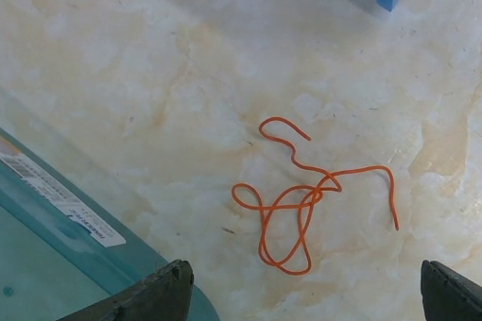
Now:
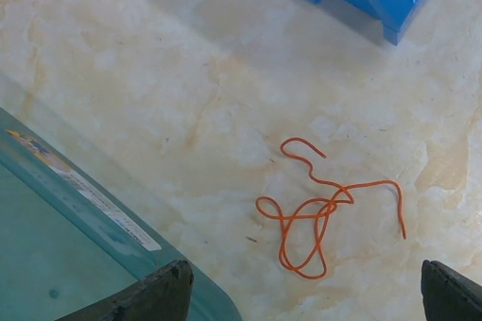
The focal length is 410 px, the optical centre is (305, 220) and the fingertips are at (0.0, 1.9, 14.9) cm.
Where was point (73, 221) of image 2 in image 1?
[15, 214]
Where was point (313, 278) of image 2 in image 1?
[296, 273]
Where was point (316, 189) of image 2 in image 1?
[299, 175]
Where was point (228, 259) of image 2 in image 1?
[202, 252]
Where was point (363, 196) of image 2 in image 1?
[351, 183]
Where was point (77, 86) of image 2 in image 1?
[25, 56]
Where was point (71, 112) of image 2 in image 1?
[19, 87]
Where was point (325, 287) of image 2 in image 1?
[310, 282]
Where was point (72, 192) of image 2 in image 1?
[15, 181]
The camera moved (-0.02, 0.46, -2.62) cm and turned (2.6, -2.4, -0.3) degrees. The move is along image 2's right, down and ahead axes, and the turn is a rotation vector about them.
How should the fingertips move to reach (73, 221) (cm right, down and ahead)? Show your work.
Same point in image 1: (15, 214)
Lens distortion: small
Corrected for the turn = (15, 214) rotated by (-2.6, 2.4, 0.3) degrees = (40, 231)
Parallax in x = 40 − 73 = -33 px
Pixels from centre = 40 − 305 = -265 px
Depth = (focal length × move right − pixels from centre × move ahead) / parallax = (410 × (-0.02) − (-265) × (-2.62)) / (-33) = (-8.2 − 694.3) / (-33) = -702.5 / (-33) = 21.3 cm
Right of the camera ≈ -12.2 cm
Down from the camera ≈ 0.1 cm
Offset = (right, down, depth) − fingertips = (-12.2, 0.1, 21.3) − (0.0, 1.9, 14.9) = (-12.2, -1.8, 6.4) cm
Between the fingers? no
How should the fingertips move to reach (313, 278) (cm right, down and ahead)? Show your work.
Same point in image 1: (296, 273)
Lens distortion: small
Corrected for the turn = (296, 273) rotated by (-2.6, 2.4, 0.3) degrees = (313, 292)
Parallax in y = 292 − 278 = 14 px
Pixels from centre = 292 − 220 = 72 px
Depth = (focal length × move down − pixels from centre × move ahead) / parallax = (410 × 0.46 − 72 × (-2.62)) / 14 = (188.6 − (-188.64)) / 14 = 377.24 / 14 = 26.9 cm
Right of the camera = (x − centre x) × depth / focal length = (313 − 305) × 26.9 / 410 = 0.5 cm
Down from the camera = (y − centre y) × depth / focal length = (278 − 220) × 26.9 / 410 = 3.8 cm
Offset = (right, down, depth) − fingertips = (0.5, 3.8, 26.9) − (0.0, 1.9, 14.9) = (0.5, 1.9, 12.0) cm
Between the fingers? no
